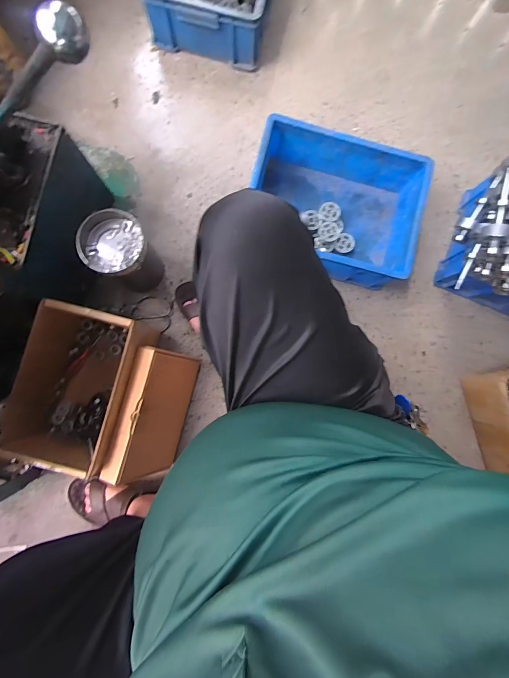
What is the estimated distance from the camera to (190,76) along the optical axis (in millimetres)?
932

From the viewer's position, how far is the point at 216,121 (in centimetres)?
92.4

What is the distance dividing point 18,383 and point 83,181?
447mm

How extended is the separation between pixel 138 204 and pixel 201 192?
171 mm

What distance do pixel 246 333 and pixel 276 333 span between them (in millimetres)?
35

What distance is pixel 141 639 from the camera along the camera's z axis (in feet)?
0.966

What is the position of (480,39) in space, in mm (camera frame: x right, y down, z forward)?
(701, -928, 1035)

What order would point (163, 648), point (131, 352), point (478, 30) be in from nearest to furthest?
1. point (163, 648)
2. point (131, 352)
3. point (478, 30)

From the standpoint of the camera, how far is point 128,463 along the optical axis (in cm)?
67.5

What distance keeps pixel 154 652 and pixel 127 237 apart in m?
0.661

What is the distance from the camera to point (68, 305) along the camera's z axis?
2.138ft

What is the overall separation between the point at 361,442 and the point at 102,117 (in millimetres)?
1038

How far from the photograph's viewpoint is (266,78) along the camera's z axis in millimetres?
934

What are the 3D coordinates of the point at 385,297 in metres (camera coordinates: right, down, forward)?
(0.353, -0.111, 0.904)

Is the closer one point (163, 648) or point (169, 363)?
point (163, 648)

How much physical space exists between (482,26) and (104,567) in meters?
1.653

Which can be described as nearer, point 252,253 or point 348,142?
point 252,253

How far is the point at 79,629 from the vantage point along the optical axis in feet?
1.249

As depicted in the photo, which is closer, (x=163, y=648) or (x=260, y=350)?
(x=163, y=648)

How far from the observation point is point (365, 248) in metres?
0.908

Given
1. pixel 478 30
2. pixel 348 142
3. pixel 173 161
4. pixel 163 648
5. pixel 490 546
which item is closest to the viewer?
pixel 490 546

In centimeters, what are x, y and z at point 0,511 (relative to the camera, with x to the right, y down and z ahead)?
(-60.1, 40.8, 79.2)

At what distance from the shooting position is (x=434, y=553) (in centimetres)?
18.5
